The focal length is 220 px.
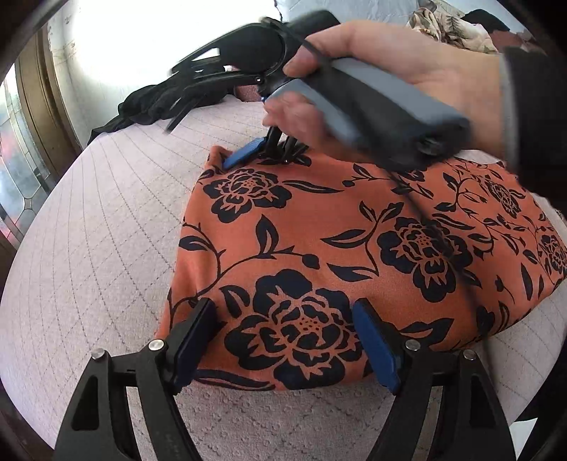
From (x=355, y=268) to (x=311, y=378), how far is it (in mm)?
69

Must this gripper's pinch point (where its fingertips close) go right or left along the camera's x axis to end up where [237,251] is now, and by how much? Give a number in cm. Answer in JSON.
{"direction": "left", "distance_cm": 2.9}

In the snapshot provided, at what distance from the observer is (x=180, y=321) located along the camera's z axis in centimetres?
11.0

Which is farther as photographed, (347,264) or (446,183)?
(446,183)

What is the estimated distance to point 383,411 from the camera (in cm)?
9.1

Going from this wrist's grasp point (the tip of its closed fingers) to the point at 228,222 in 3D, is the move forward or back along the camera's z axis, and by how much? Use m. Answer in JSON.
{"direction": "forward", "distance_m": 0.026}

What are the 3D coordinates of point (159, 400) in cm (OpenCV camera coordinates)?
(-3.6, 4.7, 4.4)

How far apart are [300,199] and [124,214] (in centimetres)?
20.9

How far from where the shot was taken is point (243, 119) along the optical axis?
0.372 m

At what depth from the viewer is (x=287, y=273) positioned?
12.7 cm

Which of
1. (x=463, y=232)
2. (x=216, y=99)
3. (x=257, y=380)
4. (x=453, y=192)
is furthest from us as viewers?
(x=216, y=99)

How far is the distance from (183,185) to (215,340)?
19.6 centimetres

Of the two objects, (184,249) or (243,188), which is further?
(243,188)

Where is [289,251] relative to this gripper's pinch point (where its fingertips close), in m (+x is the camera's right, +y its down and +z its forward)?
(0.005, -0.030, 0.007)

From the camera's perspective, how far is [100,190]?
25.8cm

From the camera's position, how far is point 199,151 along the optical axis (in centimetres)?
28.6

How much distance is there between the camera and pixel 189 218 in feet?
0.515

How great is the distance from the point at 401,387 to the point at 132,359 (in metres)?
0.098

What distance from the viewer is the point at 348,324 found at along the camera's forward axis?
108mm

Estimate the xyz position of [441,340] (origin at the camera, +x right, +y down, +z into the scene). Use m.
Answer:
(0.092, 0.056, 0.092)

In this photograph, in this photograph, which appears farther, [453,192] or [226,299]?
[453,192]

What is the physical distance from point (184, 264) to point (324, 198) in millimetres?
116

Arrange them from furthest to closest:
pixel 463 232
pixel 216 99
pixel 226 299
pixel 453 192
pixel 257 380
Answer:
pixel 216 99, pixel 453 192, pixel 463 232, pixel 226 299, pixel 257 380

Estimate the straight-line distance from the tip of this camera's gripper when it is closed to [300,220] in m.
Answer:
0.058

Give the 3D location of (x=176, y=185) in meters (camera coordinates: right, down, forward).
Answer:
(-0.129, -0.070, 0.236)

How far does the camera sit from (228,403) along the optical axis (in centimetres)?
10.1

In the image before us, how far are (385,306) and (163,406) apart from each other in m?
0.116
